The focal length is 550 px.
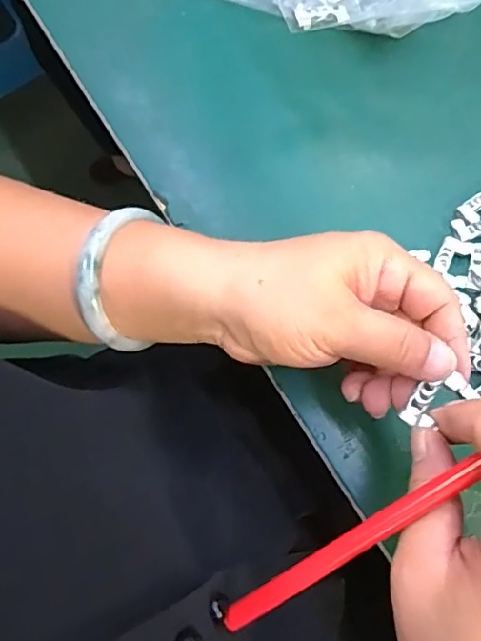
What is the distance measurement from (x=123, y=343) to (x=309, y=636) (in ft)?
0.555

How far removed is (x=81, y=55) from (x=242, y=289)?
245 millimetres

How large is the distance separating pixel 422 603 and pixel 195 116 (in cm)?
29.6

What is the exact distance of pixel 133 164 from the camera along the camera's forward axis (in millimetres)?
346

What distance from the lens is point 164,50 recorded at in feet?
1.208

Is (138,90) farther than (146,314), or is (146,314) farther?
(138,90)

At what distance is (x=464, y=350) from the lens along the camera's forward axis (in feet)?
0.729

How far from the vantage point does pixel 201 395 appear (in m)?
0.335

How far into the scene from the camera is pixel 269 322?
0.217m

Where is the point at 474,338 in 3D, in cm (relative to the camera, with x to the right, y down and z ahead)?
(13.1, 0.9, 28.7)

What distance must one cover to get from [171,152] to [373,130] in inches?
5.11

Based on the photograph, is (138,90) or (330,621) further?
(138,90)

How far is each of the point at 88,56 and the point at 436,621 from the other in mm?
372

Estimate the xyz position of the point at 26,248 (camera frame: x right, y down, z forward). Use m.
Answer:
(-0.095, -0.035, 0.268)

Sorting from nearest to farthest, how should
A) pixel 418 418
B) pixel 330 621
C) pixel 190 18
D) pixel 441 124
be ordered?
1. pixel 418 418
2. pixel 330 621
3. pixel 441 124
4. pixel 190 18

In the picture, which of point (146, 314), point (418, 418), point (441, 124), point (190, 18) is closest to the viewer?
point (418, 418)

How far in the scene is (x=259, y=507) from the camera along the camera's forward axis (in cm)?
29.4

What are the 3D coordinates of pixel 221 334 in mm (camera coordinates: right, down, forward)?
(-6, 5, 244)

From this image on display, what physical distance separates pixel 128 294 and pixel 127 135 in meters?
0.146

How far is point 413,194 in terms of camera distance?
0.320 meters

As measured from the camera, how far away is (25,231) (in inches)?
10.54

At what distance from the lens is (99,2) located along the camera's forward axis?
14.99 inches

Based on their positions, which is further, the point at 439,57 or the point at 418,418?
the point at 439,57
